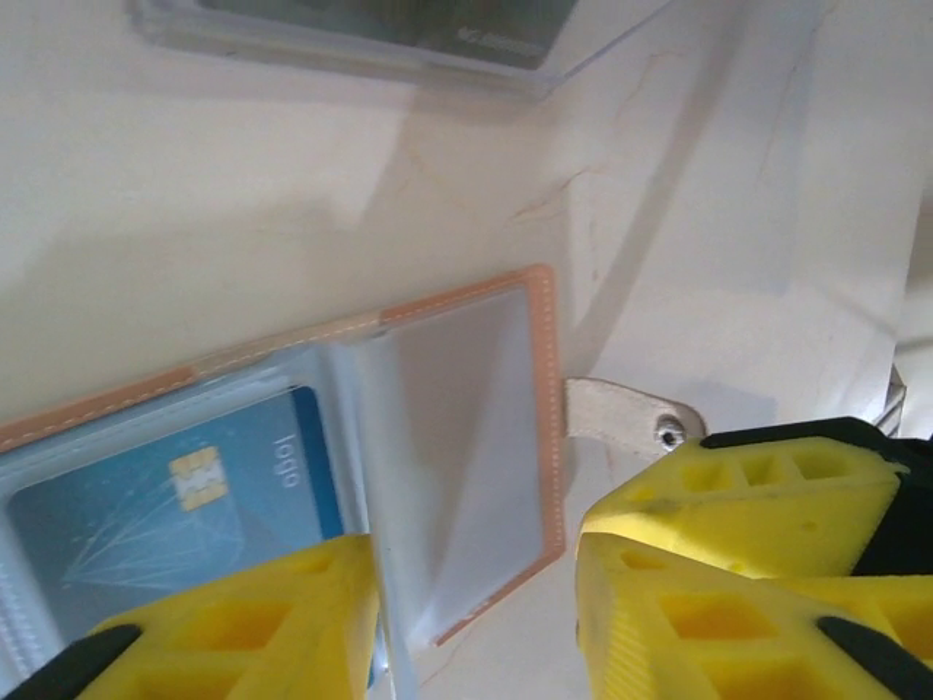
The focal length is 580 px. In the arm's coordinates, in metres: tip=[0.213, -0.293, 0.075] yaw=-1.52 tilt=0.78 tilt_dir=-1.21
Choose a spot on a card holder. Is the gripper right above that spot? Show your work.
Card holder: at (403, 423)
Spot straight below the gripper: (334, 476)
Error right in the picture ≈ 0.023 m
Error up in the picture ≈ 0.004 m
Picture right, in the arm's axes = (cos(yaw), sin(yaw)) = (cos(-1.52), sin(-1.52)) = (0.051, -0.999)
Picture up, in the arm's axes = (-sin(yaw), cos(yaw)) = (0.999, 0.051)
Move = error right × picture right + error up × picture up = 0.023 × (0.051, -0.999) + 0.004 × (0.999, 0.051) = (0.005, -0.023) m
New position = tip + move = (0.213, -0.293) + (0.005, -0.023) = (0.218, -0.316) m
Length of the move = √(0.005² + (-0.023)²) = 0.024 m
Lined up (within 0.02 m)? 0.024 ≥ 0.02, so no
